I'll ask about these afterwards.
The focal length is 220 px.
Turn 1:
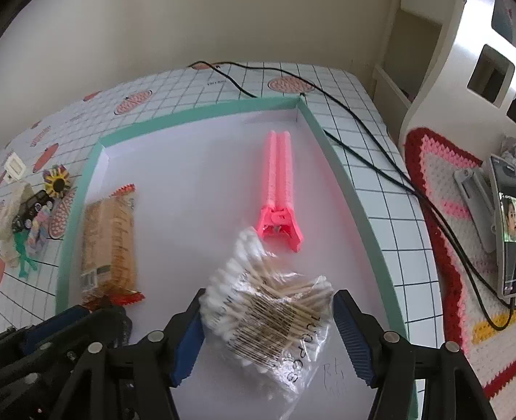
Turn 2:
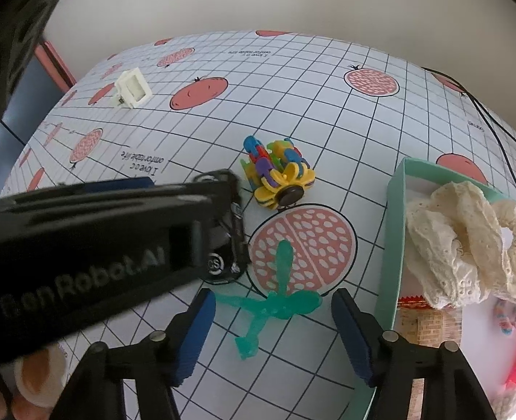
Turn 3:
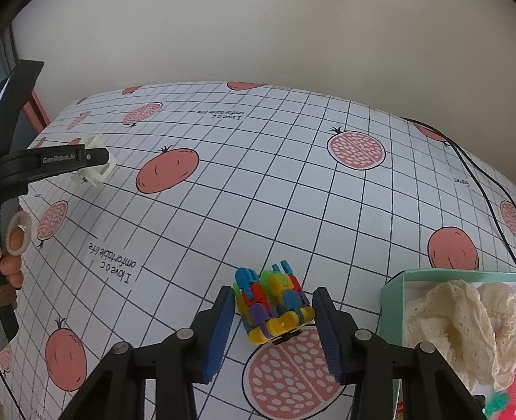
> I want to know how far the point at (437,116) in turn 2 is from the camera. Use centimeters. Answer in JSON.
{"result_cm": 17.0}
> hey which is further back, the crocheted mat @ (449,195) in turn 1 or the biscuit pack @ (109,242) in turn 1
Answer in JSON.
{"result": "crocheted mat"}
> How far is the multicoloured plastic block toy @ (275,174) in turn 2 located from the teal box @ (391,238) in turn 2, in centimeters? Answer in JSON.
{"result_cm": 7.6}
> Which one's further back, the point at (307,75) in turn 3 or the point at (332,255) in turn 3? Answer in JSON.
{"result": "point at (307,75) in turn 3"}
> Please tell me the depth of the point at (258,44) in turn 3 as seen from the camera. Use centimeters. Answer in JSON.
{"result_cm": 33.1}
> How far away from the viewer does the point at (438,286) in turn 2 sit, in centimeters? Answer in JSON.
{"result_cm": 7.4}
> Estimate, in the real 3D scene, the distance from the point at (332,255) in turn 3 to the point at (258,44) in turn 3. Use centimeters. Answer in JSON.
{"result_cm": 38.8}
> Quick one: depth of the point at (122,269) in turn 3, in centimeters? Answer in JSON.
{"result_cm": 15.5}
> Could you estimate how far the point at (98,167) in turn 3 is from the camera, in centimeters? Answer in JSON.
{"result_cm": 20.9}
